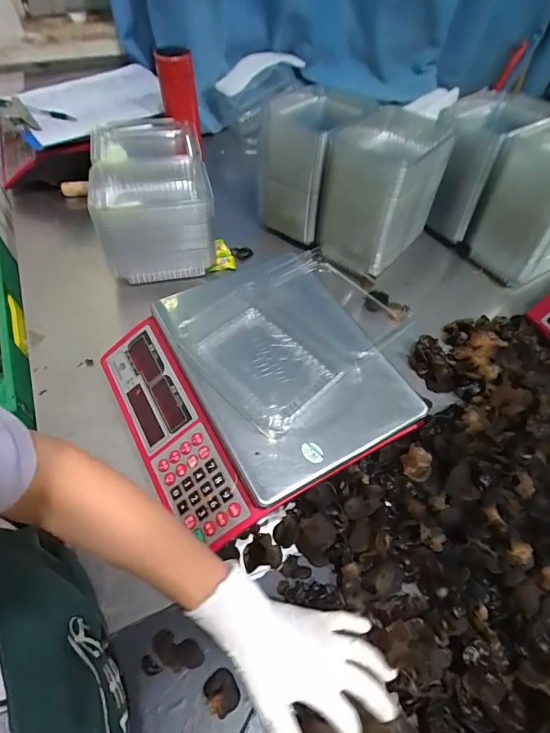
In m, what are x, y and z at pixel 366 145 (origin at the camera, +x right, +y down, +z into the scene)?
(0.144, -0.345, 0.632)

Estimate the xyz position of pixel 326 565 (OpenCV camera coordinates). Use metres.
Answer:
(0.058, 0.225, 0.458)

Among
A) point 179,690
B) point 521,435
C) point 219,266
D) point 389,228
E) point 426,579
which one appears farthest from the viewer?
point 219,266

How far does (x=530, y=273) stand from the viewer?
0.679 metres

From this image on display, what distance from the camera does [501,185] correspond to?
64.1cm

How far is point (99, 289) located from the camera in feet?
2.259

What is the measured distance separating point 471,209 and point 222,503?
64.3cm

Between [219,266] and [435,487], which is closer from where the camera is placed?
[435,487]

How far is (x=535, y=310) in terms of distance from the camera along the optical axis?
0.643 meters

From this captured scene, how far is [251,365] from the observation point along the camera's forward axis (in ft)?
1.560

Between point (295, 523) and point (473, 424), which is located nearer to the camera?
point (295, 523)

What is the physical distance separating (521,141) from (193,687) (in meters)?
0.806

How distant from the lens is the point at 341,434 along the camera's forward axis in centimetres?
43.7

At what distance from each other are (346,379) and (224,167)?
2.449 ft

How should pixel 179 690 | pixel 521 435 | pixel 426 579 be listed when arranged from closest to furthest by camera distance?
pixel 179 690 → pixel 426 579 → pixel 521 435

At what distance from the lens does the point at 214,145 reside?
3.161 ft

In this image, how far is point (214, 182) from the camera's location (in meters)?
1.021

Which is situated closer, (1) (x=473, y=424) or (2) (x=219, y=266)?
(1) (x=473, y=424)

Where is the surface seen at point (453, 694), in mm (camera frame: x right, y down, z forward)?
(171, 314, 387)

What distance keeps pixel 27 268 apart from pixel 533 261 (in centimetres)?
85.9

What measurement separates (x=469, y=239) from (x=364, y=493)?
52.8 cm

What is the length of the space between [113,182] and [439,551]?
2.250ft

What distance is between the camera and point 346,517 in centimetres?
46.6
